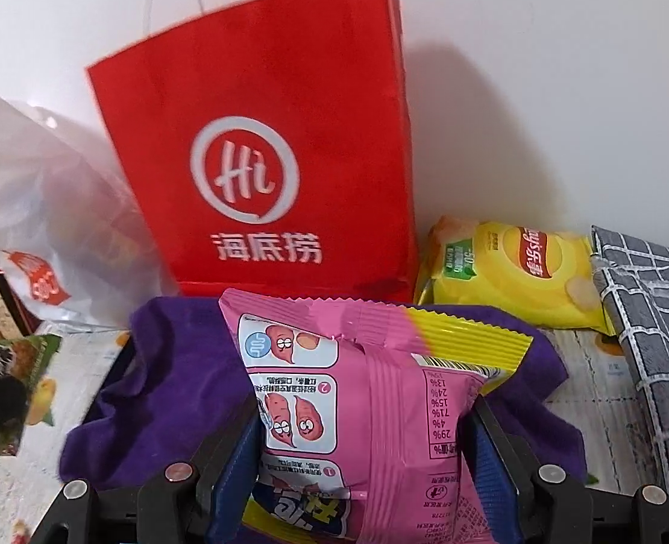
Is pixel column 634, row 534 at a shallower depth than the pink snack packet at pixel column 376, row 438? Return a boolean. true
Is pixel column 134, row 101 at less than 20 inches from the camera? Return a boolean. true
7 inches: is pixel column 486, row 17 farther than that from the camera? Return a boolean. true
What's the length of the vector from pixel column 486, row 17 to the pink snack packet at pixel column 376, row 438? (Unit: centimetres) around 33.9 centimetres
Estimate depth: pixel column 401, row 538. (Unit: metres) around 0.082 metres
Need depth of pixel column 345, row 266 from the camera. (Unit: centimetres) around 28.2 centimetres
